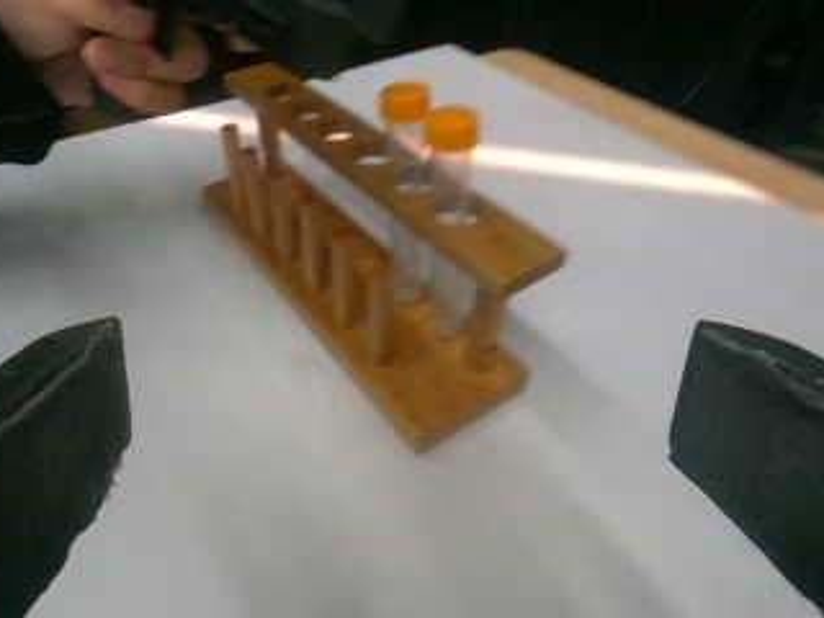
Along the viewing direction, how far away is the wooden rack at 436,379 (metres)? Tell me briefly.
Roughly 0.260 m from the viewpoint.
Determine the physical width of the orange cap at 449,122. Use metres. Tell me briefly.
I'd put it at 0.018 m.
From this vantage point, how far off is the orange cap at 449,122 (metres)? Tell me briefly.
I'd say 0.208 m.
